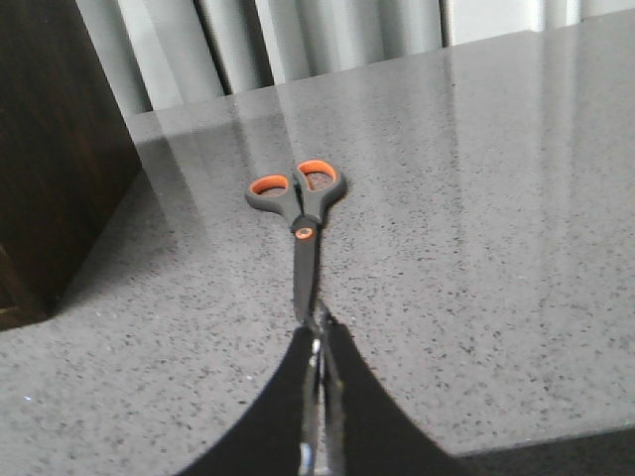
How far away does pixel (304, 386) sit from the point where this was shot?
Options: 7 inches | 3 inches | 2 inches | 16 inches

3 inches

What's the range from the camera to pixel (374, 435)? [inches] No need to be exact.

3 inches

Looking at this photo, what's the depth of pixel (134, 353)?
Options: 20 inches | 10 inches

10 inches

how far is it pixel (339, 460) to pixel (134, 353)
Options: 9 inches | 5 inches

9 inches

Is the distance from the camera to pixel (477, 392) greater than the distance to pixel (339, 460)?
Options: Yes | No

Yes

